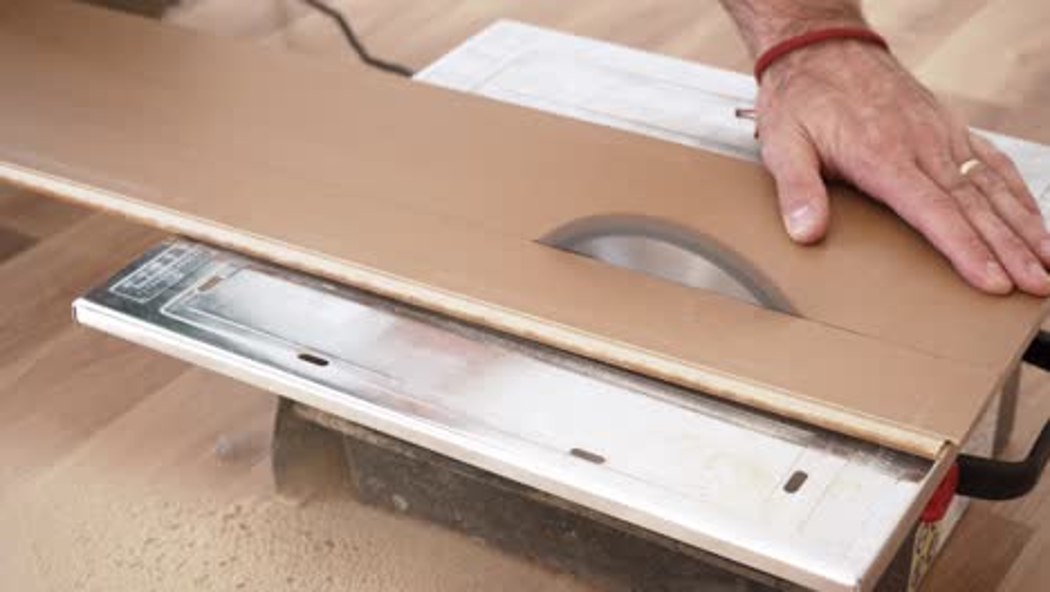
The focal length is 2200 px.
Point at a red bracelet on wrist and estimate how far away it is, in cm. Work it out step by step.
Pixel: (813, 41)
Opposite edges: (754, 63), (878, 34)
Apparent span = sqrt((878 - 754)^2 + (63 - 34)^2) = 127 px
Real span ≈ 6.5 cm
Distance from the camera = focal length * real span / apparent span = 2200 * 6.5 / 127 = 112.6 cm
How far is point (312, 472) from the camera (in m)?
1.17
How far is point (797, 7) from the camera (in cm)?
116.3
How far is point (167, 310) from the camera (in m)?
1.00
